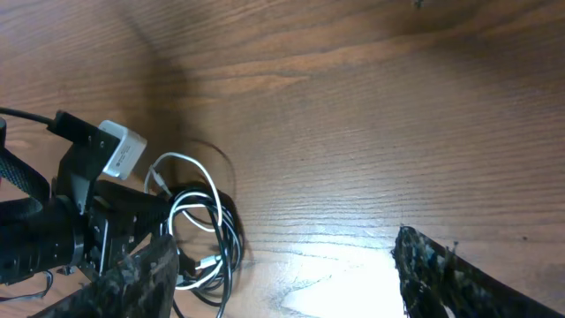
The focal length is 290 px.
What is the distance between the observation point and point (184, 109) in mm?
332

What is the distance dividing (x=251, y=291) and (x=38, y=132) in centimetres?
40.4

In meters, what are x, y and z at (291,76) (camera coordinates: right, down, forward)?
(0.012, -0.080, 0.283)

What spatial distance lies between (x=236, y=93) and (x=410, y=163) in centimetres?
18.6

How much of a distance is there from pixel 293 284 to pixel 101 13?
41.2 cm

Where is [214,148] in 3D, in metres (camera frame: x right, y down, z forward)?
(-0.072, -0.010, 0.321)

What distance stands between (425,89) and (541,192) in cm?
11.6

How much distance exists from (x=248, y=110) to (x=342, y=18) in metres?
0.13

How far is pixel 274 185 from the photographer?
29.7 centimetres

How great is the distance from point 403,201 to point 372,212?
0.093ft

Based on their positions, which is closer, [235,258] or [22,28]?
[235,258]

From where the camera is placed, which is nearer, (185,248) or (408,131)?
(408,131)

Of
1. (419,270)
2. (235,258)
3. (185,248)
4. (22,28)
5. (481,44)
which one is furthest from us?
(22,28)

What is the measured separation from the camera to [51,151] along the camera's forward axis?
426 mm

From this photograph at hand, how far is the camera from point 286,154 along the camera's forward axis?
0.29m

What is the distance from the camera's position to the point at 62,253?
226mm

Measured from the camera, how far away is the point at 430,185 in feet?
0.80

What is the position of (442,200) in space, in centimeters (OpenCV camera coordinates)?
(13.8, 3.6, 24.1)

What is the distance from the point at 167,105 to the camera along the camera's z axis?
34.1cm

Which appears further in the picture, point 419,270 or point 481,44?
point 481,44

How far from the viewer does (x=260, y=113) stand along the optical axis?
0.977 ft

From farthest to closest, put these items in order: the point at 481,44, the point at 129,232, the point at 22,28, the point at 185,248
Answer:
the point at 22,28 > the point at 185,248 > the point at 129,232 > the point at 481,44

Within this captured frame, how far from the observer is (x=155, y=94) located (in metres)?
0.35
